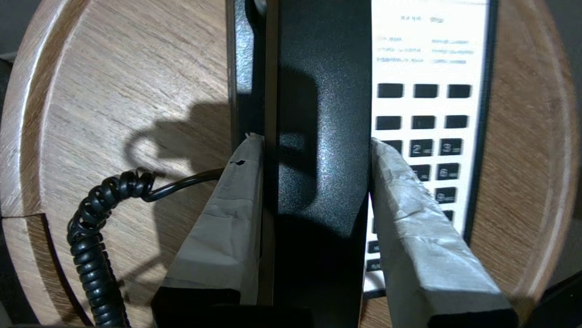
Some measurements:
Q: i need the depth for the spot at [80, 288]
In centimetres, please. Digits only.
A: 20.1
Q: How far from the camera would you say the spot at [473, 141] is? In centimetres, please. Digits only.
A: 20.0
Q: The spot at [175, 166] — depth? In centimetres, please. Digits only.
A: 21.3
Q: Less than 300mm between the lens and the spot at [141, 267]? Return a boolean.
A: True
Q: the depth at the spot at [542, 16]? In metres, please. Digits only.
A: 0.245
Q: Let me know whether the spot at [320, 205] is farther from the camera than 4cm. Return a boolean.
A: True
